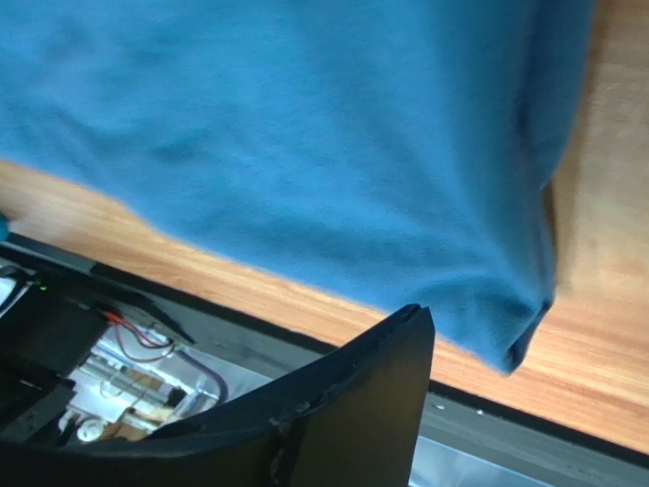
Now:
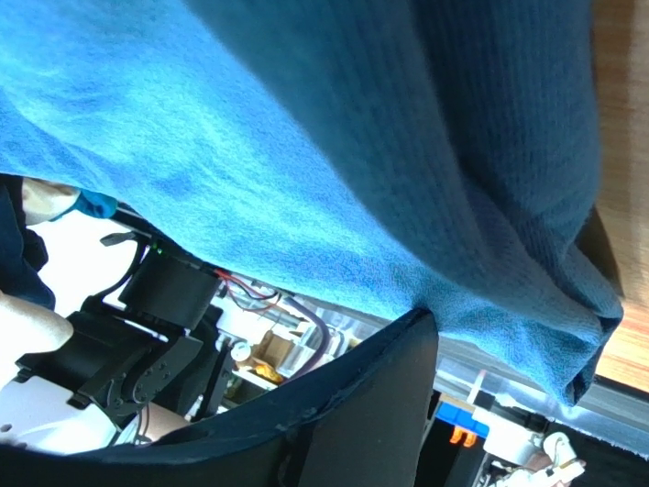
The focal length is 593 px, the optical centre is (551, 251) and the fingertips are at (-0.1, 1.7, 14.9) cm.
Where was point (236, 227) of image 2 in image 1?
[220, 199]
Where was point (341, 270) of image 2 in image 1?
[313, 245]
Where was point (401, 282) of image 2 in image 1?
[372, 254]
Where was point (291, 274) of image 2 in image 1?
[259, 250]
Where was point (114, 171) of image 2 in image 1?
[105, 141]
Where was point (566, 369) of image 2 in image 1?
[509, 334]
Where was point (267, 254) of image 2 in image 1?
[240, 229]
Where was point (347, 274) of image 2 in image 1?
[319, 250]
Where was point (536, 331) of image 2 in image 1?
[493, 297]
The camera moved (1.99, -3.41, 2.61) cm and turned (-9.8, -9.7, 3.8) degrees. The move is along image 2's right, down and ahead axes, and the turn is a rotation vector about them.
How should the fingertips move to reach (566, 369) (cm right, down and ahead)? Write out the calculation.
In image 1: (509, 334)
Lens distortion: small
With the camera's turn undone = (509, 334) rotated by (9.8, 9.7, -3.8) degrees = (612, 231)
Disparity in y = 231 − 369 = -138 px
Pixels from centre = 231 − 251 = -20 px
Depth = (focal length × move down − pixels from centre × move ahead) / disparity = (593 × (-3.41) − (-20) × 2.61) / (-138) = (-2022.13 − (-52.2)) / (-138) = -1969.93 / (-138) = 14.3 cm
Right of the camera = (x − centre x) × depth / focal length = (566 − 551) × 14.3 / 593 = 0.4 cm
Down from the camera = (y − centre y) × depth / focal length = (369 − 251) × 14.3 / 593 = 2.8 cm
Offset = (right, down, depth) − fingertips = (0.4, 2.8, 14.3) − (-0.1, 1.7, 14.9) = (0.5, 1.1, -0.6) cm
Would the fingertips close on that exact spot? yes
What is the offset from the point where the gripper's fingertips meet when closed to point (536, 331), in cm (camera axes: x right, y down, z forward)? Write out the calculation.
In image 1: (493, 297)
Lens distortion: small
With the camera's turn undone = (493, 297) rotated by (9.8, 9.7, -3.8) degrees = (594, 196)
Disparity in y = 196 − 331 = -135 px
Pixels from centre = 196 − 251 = -55 px
Depth = (focal length × move down − pixels from centre × move ahead) / disparity = (593 × (-3.41) − (-55) × 2.61) / (-135) = (-2022.13 − (-143.55)) / (-135) = -1878.58 / (-135) = 13.9 cm
Right of the camera = (x − centre x) × depth / focal length = (536 − 551) × 13.9 / 593 = -0.4 cm
Down from the camera = (y − centre y) × depth / focal length = (331 − 251) × 13.9 / 593 = 1.9 cm
Offset = (right, down, depth) − fingertips = (-0.4, 1.9, 13.9) − (-0.1, 1.7, 14.9) = (-0.3, 0.2, -1.0) cm
Would the fingertips close on that exact spot? yes
